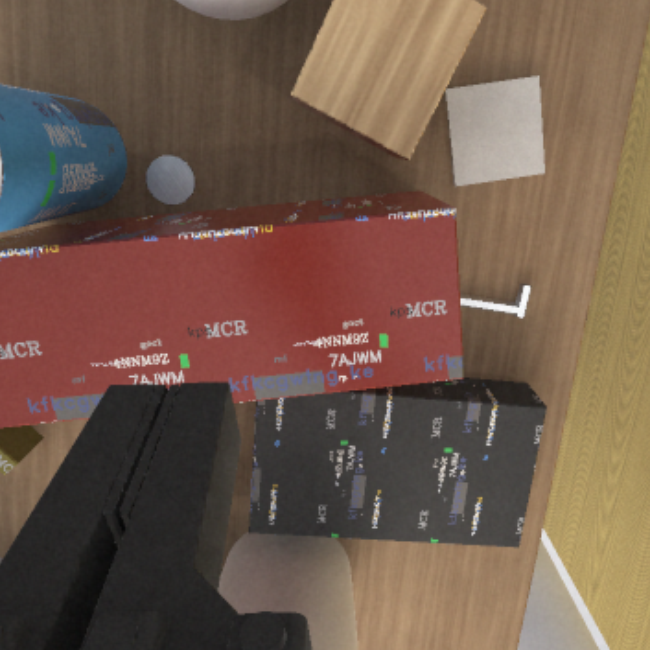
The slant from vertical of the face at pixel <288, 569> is 2 degrees.
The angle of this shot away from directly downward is 15 degrees.
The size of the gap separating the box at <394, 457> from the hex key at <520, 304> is 4 cm.
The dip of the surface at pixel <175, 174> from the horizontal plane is 0 degrees.
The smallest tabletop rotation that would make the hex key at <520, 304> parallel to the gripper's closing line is 12 degrees.
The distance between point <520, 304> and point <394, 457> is 11 cm.
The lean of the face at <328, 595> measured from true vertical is 2 degrees.
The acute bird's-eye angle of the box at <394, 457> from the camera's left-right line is 5 degrees.
